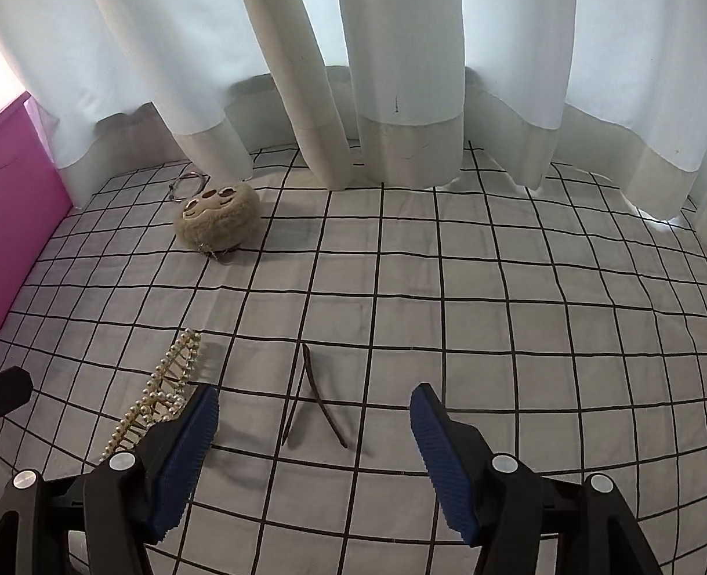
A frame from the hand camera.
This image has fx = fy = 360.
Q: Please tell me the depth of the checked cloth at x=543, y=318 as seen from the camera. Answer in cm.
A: 22.8
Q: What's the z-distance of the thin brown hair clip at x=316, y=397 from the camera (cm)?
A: 20.9
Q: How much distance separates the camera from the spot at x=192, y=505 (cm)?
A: 16.9
